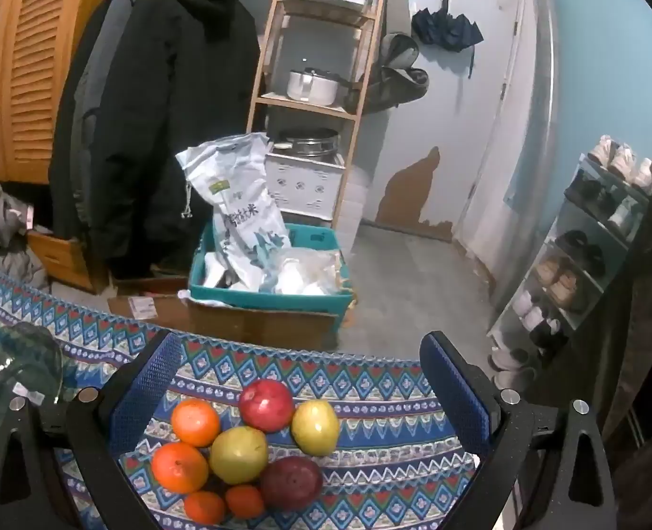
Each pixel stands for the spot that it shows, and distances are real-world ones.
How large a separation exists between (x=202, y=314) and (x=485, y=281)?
5.171ft

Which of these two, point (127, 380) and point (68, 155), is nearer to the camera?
point (127, 380)

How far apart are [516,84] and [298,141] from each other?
1439mm

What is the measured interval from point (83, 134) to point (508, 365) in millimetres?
1567

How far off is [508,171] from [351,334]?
4.351 feet

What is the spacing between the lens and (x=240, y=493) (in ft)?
0.800

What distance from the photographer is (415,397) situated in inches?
16.90

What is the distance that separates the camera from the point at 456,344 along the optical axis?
1.112m

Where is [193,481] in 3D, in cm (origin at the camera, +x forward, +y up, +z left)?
(23.1, -24.0, 13.8)

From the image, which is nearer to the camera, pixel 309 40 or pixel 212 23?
pixel 212 23

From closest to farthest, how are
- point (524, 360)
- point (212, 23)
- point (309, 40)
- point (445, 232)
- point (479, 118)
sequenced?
1. point (212, 23)
2. point (309, 40)
3. point (524, 360)
4. point (479, 118)
5. point (445, 232)

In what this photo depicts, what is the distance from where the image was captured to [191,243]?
2.271ft

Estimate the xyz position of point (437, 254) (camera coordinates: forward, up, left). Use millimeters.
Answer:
(1710, 57, -683)

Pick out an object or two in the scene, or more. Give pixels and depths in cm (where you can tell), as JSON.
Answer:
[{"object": "bowl", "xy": [10, 377]}, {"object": "teal bin", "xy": [267, 297], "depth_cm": 58.6}, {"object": "dark red apple", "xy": [291, 482], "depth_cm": 25.8}, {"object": "shoe rack", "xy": [575, 268]}]

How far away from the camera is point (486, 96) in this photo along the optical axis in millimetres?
1333

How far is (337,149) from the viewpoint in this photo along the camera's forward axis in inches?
34.78

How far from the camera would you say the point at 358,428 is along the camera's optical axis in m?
0.384

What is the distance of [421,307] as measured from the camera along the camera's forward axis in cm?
126.2
